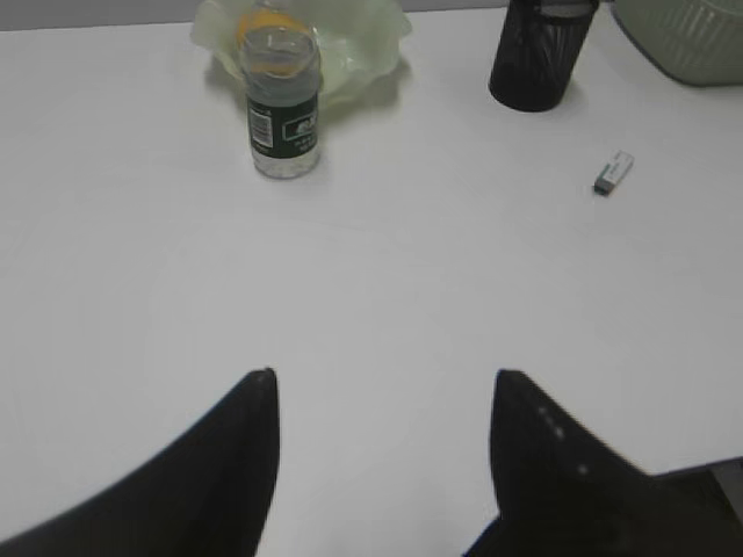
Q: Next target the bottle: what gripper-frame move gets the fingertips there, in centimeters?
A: Left 7.2 cm, then up 6.4 cm, then forward 34.4 cm
